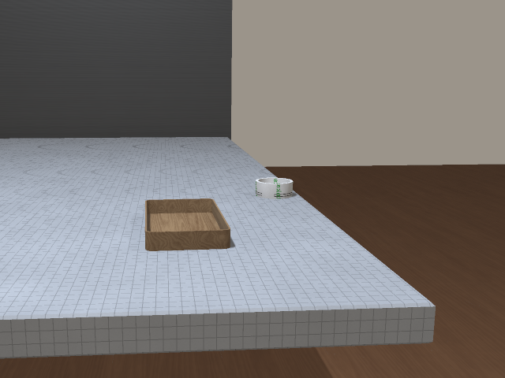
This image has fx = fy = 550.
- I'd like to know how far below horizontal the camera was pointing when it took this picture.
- 11°
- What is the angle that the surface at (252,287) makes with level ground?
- 0°
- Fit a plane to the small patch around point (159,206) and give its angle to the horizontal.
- 90°
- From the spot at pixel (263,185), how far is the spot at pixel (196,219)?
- 152 mm
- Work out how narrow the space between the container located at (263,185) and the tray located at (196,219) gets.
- 114 mm
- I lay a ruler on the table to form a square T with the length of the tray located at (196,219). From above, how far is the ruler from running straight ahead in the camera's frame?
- 79°
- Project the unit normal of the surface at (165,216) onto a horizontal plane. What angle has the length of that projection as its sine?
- 2°
